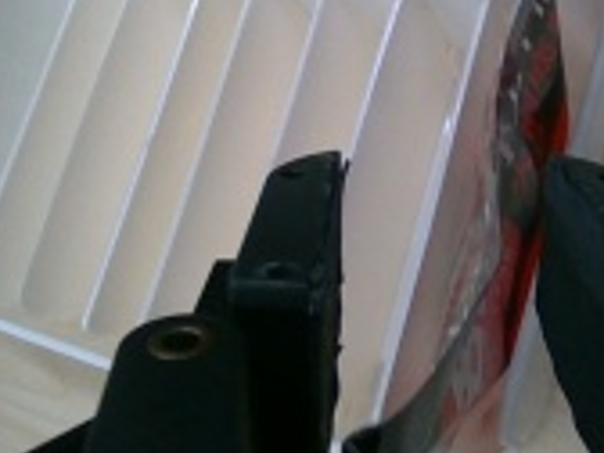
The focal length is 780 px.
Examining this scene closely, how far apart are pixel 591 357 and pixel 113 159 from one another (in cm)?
20.9

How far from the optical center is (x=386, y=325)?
0.766 feet

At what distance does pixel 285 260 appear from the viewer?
79 millimetres

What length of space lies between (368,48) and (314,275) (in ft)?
0.60

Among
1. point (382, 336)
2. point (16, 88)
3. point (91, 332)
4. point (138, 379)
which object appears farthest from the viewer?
point (16, 88)

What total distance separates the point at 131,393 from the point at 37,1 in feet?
0.86

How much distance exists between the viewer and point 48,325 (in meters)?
0.27

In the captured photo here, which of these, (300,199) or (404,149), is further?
(404,149)

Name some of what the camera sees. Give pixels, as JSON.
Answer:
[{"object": "packet", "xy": [512, 174]}]

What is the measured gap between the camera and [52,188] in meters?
0.27

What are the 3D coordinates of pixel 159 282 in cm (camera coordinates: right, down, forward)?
(-4.2, 1.6, 23.9)

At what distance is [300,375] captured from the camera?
0.08 metres

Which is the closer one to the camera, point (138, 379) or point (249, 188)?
point (138, 379)

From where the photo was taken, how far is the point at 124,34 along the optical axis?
0.890 feet

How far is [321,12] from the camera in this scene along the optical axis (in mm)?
238

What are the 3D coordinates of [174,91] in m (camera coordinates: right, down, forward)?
(-0.041, -0.044, 0.255)

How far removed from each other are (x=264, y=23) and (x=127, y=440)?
8.22 inches

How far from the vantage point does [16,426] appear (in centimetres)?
33.2
